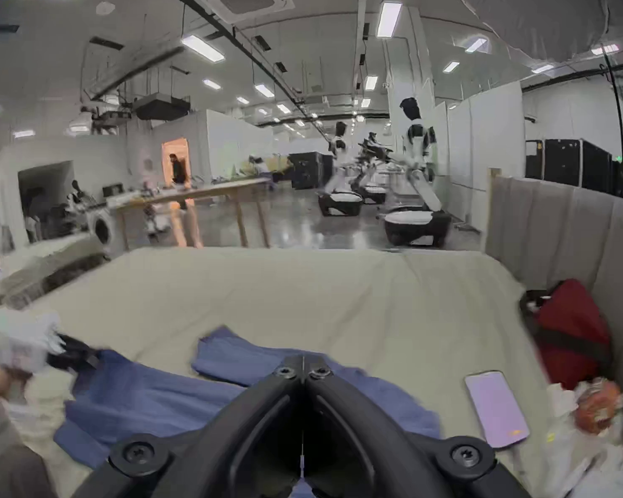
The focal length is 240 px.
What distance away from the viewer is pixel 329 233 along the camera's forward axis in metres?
3.062

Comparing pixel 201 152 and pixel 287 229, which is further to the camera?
pixel 201 152

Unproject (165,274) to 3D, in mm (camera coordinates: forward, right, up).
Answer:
(886, -618, -105)

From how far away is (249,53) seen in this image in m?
4.039

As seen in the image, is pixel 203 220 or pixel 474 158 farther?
pixel 203 220

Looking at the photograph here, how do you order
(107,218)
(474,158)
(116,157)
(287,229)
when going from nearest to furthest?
1. (107,218)
2. (474,158)
3. (287,229)
4. (116,157)

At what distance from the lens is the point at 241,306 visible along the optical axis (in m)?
0.639

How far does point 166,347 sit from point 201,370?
141mm

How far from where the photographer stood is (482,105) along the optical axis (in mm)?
2030

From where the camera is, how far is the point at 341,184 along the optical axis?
409.1 cm

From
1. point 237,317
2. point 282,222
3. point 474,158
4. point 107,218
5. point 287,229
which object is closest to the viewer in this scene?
point 237,317

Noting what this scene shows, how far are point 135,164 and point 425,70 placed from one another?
28.989 ft

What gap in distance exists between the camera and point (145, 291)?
74.1cm

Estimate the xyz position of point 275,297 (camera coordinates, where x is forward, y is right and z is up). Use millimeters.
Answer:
(682, -104, -140)

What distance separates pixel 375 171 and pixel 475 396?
15.807 feet

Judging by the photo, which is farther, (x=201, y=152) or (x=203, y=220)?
(x=201, y=152)

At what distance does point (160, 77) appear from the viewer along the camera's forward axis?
221.58 inches

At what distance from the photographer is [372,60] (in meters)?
5.523

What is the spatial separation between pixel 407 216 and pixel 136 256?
2.320 meters

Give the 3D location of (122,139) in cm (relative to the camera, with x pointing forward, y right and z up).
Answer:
(569.4, -618.2, 370.0)

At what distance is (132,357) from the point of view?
1.349 feet

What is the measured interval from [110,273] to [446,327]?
141.6 centimetres

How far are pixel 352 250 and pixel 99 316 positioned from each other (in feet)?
3.381
